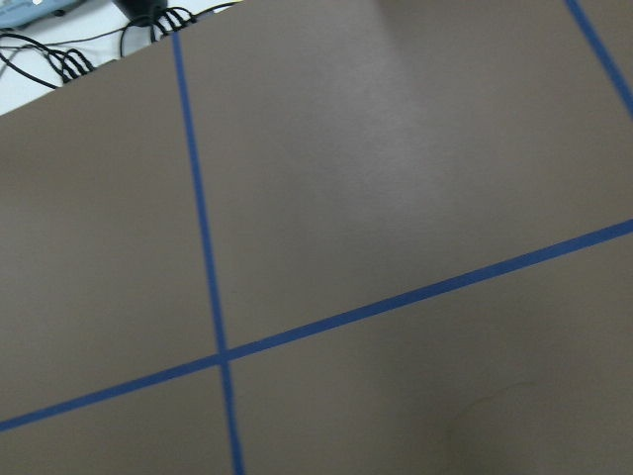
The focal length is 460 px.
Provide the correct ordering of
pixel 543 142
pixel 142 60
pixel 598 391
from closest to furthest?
pixel 598 391 → pixel 543 142 → pixel 142 60

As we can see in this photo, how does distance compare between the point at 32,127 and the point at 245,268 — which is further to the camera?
the point at 32,127

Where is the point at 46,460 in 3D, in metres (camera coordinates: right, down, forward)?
(-0.265, 0.221, 0.445)

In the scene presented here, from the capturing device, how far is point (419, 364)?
1.233 ft

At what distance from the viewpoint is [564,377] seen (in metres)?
0.345

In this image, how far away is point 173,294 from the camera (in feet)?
1.504

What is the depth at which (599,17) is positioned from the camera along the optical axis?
415 millimetres

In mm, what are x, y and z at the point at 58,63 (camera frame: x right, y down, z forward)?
(-414, -276, 731)

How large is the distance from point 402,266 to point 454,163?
10.6 cm

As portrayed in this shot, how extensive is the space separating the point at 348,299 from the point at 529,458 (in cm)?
18.3

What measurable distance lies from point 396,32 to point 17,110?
496 mm

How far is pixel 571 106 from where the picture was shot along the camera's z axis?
15.76 inches

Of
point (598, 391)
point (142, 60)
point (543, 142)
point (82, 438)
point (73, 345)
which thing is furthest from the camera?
point (142, 60)

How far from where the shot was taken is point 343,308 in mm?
407

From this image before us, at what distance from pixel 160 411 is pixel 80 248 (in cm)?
20.5

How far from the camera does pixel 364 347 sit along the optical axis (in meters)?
0.392

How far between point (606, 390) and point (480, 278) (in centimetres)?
11.9

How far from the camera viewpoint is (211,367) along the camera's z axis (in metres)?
0.426

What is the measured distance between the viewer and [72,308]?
48.8 centimetres

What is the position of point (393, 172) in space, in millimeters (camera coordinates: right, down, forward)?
(72, -59, 429)

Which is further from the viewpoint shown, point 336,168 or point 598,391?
point 336,168

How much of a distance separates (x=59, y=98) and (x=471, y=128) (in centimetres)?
50.5
